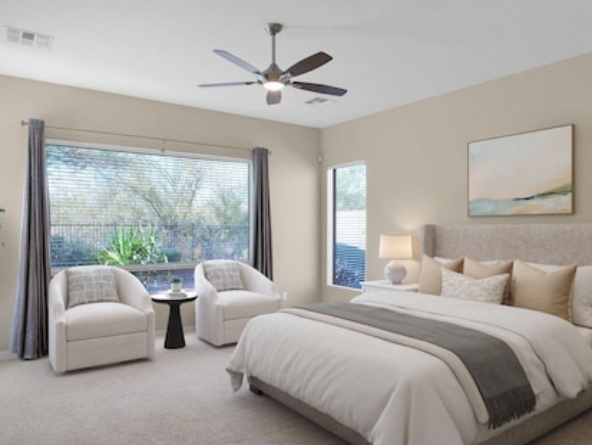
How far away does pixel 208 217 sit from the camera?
643 centimetres

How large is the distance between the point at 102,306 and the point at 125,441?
6.62 ft

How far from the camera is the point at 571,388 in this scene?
2.88 meters

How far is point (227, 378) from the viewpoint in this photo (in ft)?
13.9

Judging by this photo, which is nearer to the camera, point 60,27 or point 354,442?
point 354,442

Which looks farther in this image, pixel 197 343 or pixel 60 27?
pixel 197 343

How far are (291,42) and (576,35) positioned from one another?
226 cm

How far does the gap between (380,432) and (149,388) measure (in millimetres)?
2377

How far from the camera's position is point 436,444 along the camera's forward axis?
2.22 m

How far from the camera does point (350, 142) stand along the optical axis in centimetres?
670

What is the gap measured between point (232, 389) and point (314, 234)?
3.63 m

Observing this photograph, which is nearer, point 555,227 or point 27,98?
point 555,227

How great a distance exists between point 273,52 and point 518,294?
2823 mm

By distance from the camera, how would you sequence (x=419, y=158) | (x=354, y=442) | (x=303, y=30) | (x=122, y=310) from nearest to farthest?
(x=354, y=442), (x=303, y=30), (x=122, y=310), (x=419, y=158)

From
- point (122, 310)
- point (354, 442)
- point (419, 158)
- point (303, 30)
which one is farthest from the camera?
point (419, 158)

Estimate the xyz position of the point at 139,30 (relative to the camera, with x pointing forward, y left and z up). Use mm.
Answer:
(3730, 1215, 1493)

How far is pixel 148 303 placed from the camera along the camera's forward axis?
4.82m

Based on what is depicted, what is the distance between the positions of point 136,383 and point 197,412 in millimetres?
912

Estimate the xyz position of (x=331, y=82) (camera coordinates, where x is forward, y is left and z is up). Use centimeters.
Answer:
(497, -38, 147)

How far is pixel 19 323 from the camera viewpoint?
16.0 feet

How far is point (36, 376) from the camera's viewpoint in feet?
14.3

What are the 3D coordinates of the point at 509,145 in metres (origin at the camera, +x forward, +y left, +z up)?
(4.61, -2.12, 0.76)

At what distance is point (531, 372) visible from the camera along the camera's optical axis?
2.75m
